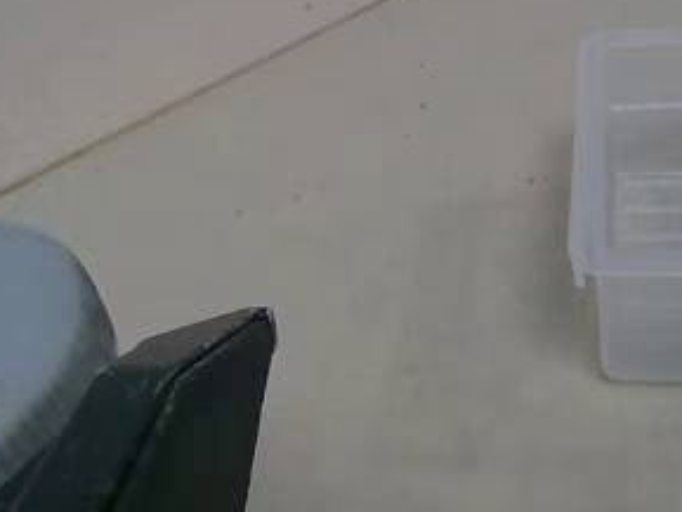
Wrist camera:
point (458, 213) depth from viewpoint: 26.9 cm
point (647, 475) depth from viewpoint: 19.2 cm
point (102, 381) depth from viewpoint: 8.0 cm
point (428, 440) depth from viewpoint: 21.2 cm
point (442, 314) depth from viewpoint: 24.0 cm
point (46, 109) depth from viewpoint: 36.5 cm
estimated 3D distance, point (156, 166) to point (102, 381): 24.5 cm
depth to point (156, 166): 31.9 cm
